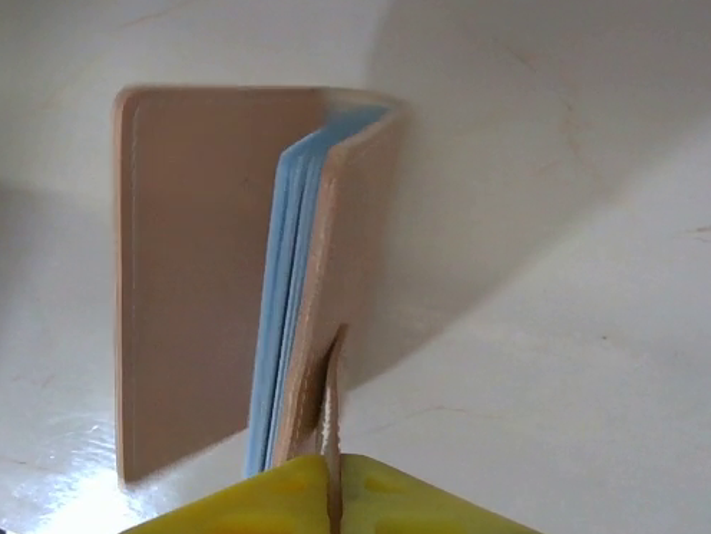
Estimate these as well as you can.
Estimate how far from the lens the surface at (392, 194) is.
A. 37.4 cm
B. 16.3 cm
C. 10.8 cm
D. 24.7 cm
B
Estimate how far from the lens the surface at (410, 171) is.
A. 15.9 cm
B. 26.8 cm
A
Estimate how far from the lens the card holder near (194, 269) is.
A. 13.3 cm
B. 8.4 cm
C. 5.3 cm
A
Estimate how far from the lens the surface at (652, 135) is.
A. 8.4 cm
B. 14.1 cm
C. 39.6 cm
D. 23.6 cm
B
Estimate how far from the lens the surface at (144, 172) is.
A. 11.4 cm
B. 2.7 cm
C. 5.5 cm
A
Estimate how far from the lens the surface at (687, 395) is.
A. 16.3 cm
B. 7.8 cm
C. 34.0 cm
A
